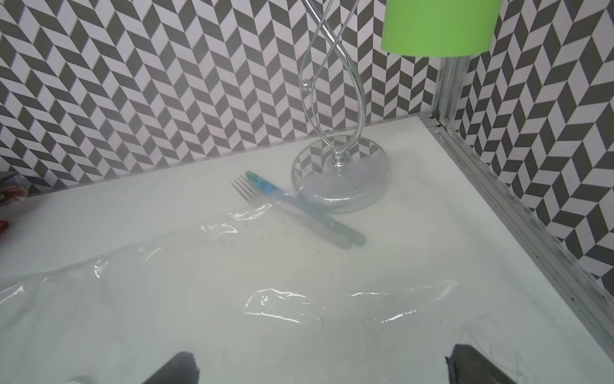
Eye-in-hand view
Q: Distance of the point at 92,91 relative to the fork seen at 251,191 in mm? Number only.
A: 285
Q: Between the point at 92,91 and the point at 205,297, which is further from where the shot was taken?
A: point at 92,91
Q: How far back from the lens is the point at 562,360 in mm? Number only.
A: 224
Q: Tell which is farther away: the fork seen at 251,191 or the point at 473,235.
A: fork seen at 251,191
